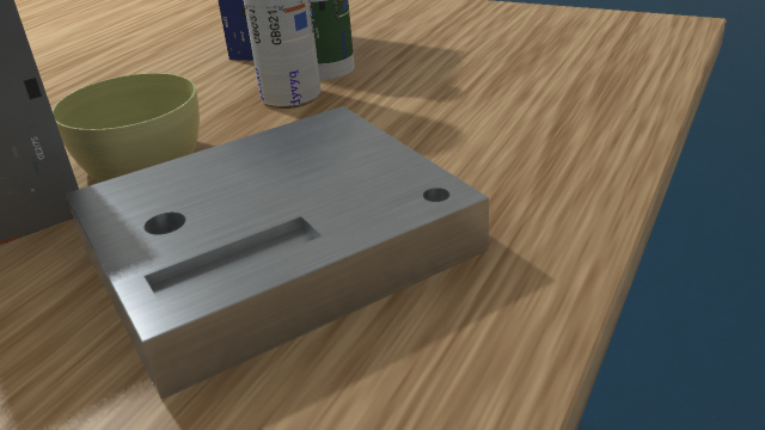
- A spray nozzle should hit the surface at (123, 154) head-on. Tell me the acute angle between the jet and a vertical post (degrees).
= 80
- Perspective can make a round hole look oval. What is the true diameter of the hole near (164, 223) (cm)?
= 2
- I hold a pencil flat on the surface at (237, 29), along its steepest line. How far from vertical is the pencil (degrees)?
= 0
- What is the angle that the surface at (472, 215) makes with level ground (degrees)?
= 90
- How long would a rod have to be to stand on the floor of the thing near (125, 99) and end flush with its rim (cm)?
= 4
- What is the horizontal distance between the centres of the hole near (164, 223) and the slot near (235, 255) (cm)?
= 6
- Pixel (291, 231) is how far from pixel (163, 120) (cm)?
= 16
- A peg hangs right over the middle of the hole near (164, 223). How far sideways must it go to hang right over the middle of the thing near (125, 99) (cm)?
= 16
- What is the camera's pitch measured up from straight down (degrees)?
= 58
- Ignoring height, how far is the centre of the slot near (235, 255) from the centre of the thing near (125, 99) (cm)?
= 21
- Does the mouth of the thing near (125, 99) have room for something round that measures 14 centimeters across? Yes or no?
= No
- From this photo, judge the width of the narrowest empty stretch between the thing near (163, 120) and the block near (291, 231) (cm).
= 4
